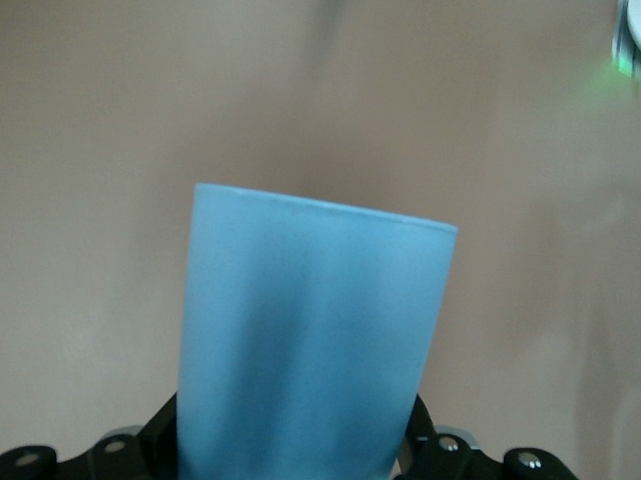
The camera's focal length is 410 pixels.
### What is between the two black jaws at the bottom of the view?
a blue cup

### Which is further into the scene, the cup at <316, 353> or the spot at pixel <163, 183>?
The spot at pixel <163, 183>.

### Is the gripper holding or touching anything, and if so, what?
The gripper appears to be holding a blue cup.

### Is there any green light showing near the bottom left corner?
No, it's at the top right.

